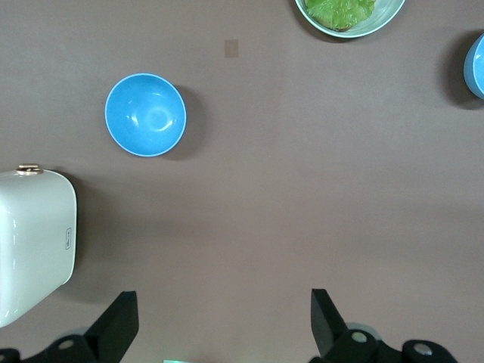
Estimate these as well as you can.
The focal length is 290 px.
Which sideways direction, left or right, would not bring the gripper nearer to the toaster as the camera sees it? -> Right
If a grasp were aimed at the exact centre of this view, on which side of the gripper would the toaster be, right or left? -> Left
